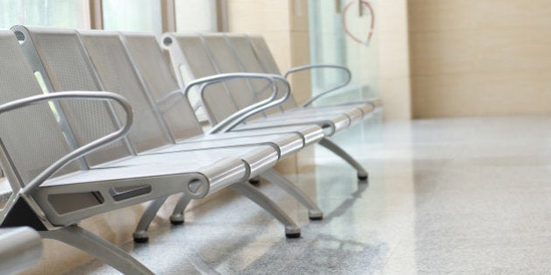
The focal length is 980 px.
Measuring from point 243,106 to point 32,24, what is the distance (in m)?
1.52

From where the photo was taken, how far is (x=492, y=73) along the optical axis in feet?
44.8

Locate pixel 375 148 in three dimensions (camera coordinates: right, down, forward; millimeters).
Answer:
(903, 99, 8781)

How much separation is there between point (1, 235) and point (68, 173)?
57.8 inches

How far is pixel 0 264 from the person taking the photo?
1781 mm

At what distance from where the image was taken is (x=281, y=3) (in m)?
7.21

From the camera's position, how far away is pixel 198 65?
17.2ft

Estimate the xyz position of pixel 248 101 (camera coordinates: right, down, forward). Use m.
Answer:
(-0.16, -0.22, 5.82)

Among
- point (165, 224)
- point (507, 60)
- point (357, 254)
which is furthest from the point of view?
point (507, 60)

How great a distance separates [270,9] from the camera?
7.24 metres

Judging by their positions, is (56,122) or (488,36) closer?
(56,122)

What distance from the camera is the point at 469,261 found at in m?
3.70

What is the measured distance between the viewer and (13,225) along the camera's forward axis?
9.55 ft

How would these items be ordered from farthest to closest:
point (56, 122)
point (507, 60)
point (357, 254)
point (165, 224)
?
point (507, 60) > point (165, 224) > point (357, 254) > point (56, 122)

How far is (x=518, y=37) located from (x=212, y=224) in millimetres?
9482

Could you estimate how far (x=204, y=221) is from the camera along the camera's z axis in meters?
5.14

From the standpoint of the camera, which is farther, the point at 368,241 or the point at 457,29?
the point at 457,29

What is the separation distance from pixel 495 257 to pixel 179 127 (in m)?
1.61

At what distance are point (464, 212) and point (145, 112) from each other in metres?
1.76

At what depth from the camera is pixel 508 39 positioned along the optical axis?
535 inches

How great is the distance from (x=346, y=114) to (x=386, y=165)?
183 centimetres

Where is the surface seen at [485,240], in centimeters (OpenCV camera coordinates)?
(89, 44, 413)

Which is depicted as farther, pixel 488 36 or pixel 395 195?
pixel 488 36
